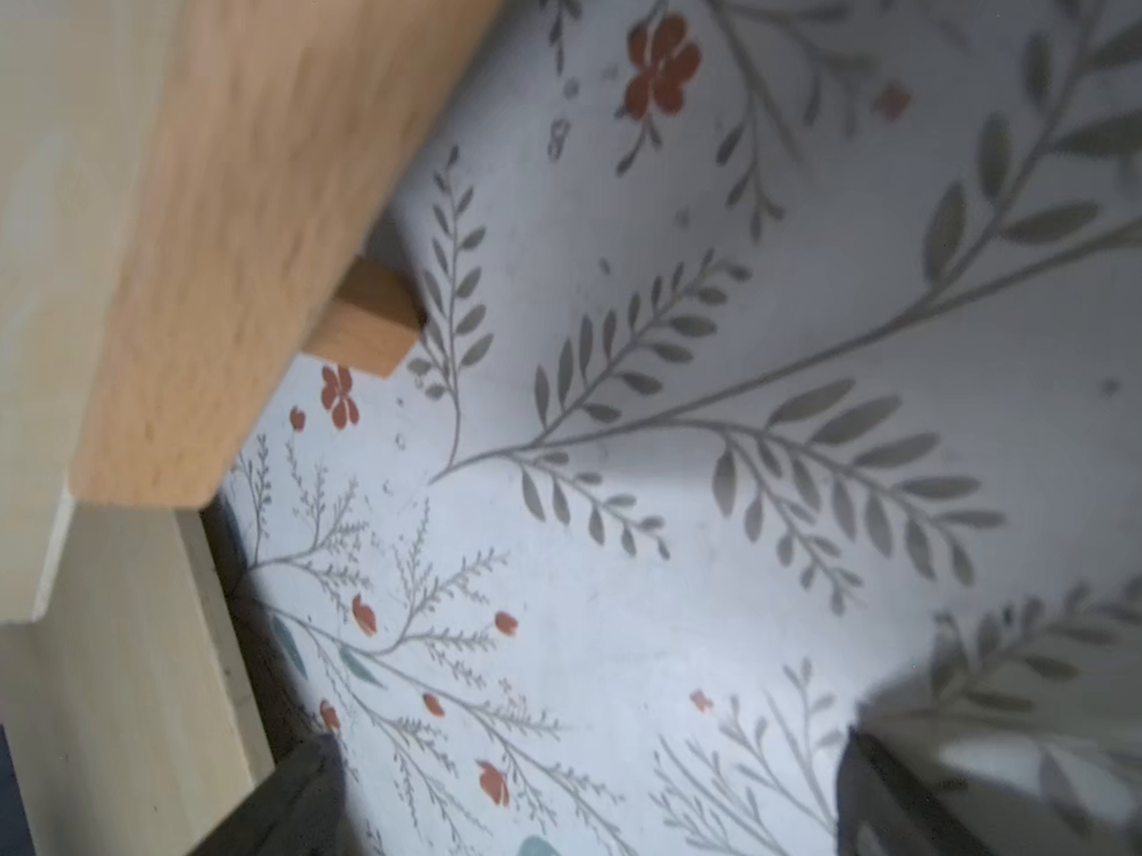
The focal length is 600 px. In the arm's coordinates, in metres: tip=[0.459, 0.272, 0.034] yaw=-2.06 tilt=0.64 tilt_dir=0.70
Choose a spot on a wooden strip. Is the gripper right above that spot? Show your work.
Wooden strip: pixel (342, 3)
Where the gripper would land: (669, 696)
Gap right in the picture ≈ -0.005 m
Gap up in the picture ≈ 0.092 m
Picture right, in the arm's axes = (cos(yaw), sin(yaw)) = (cos(-2.06), sin(-2.06)) = (-0.470, -0.883)
Picture up, in the arm's axes = (-sin(yaw), cos(yaw)) = (0.883, -0.470)
Move = gap right × picture right + gap up × picture up = -0.005 × (-0.470, -0.883) + 0.092 × (0.883, -0.470) = (0.084, -0.039) m
Goal = tip + move = (0.459, 0.272) + (0.084, -0.039) = (0.543, 0.233) m
Length of the move = √(0.084² + (-0.039)²) = 0.093 m
Lined up (within 0.02 m)? 0.093 ≥ 0.02, so no
